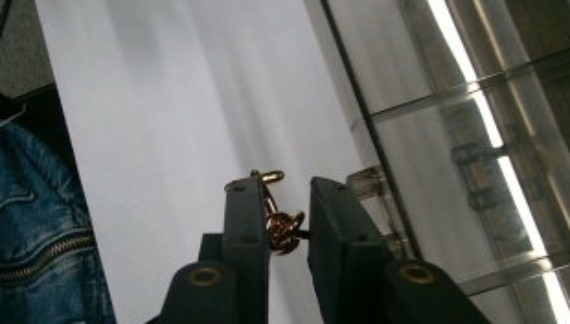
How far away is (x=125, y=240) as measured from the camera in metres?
0.223

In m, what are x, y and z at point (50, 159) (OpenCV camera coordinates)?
(-0.184, -0.002, 0.299)

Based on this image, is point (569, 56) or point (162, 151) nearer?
point (569, 56)

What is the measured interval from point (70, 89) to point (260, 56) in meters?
0.117

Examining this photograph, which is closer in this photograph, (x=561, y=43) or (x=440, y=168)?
(x=561, y=43)

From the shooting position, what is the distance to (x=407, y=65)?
246mm

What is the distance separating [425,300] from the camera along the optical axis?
0.063 metres

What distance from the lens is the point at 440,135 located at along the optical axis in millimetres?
240

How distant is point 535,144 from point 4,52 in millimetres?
1129

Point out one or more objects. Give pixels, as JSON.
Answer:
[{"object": "small gold-coloured metal earring", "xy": [280, 229]}]

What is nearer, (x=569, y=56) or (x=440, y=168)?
(x=569, y=56)

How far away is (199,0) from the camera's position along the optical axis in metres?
0.248

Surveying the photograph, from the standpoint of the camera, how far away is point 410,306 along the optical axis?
0.061 meters

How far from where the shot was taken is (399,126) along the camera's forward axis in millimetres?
240

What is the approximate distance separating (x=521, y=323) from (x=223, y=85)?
0.213 m

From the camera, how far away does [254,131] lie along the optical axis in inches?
9.30

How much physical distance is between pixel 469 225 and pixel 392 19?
129mm

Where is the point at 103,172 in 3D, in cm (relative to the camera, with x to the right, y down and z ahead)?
(-10.8, 0.6, 22.9)
